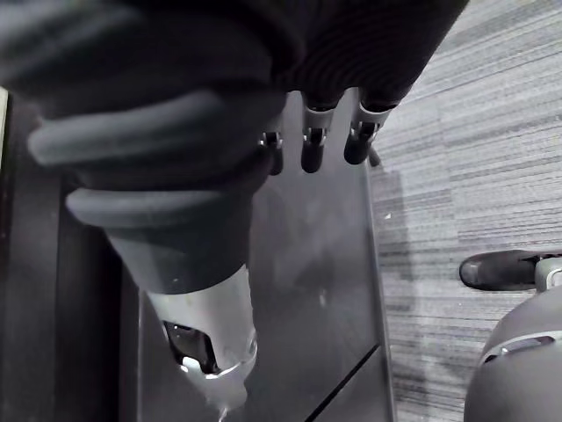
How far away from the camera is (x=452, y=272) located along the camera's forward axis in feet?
1.727

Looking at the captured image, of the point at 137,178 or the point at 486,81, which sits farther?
the point at 486,81

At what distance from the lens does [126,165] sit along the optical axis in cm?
4.8

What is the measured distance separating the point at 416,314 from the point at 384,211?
0.231m

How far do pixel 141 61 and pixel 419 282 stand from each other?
0.632 m

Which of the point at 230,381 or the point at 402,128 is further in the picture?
the point at 402,128

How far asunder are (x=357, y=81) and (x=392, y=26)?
0.022 meters

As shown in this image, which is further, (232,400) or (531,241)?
(531,241)

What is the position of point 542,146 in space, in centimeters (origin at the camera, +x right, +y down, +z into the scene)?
(48.6, -13.4, 47.1)

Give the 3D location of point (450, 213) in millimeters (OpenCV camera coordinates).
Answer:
(361, -15, 543)

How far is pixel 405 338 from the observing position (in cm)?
56.1

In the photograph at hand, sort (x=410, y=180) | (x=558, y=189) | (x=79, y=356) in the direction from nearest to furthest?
1. (x=79, y=356)
2. (x=558, y=189)
3. (x=410, y=180)

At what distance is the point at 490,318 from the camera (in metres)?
0.484

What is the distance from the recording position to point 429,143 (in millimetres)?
580

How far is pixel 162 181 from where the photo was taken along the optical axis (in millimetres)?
50

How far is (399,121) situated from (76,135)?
69.6 centimetres

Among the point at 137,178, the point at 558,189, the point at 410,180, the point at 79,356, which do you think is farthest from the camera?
the point at 410,180

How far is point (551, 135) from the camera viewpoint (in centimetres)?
46.5

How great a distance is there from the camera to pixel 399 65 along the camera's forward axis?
0.079 m

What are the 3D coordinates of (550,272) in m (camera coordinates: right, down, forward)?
(0.463, 0.088, 0.435)

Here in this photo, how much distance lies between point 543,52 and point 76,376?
78.9 centimetres

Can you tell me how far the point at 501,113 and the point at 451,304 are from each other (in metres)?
0.386

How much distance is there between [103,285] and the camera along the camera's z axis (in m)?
0.085
